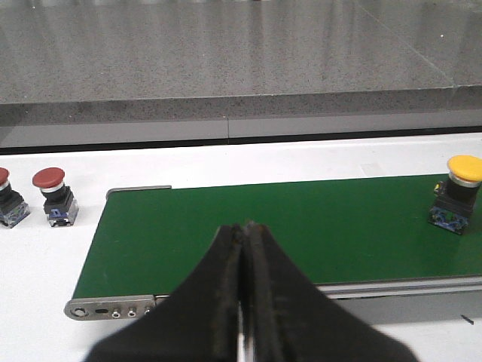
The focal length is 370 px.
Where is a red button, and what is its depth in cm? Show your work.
Location: (49, 177)
Endpoints: (32, 177), (62, 177)
Size in the image = 62 - 32 = 30 px
Real size ~ 3.8 cm
Depth = focal length * real size / size in the image = 370 * 3.8 / 30 = 46.9 cm
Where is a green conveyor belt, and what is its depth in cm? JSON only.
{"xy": [362, 229], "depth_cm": 39.5}
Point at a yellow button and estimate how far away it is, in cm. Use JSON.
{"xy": [465, 167], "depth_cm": 37.3}
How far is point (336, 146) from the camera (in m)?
0.649
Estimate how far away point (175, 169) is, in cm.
60.4
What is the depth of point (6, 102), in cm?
59.3
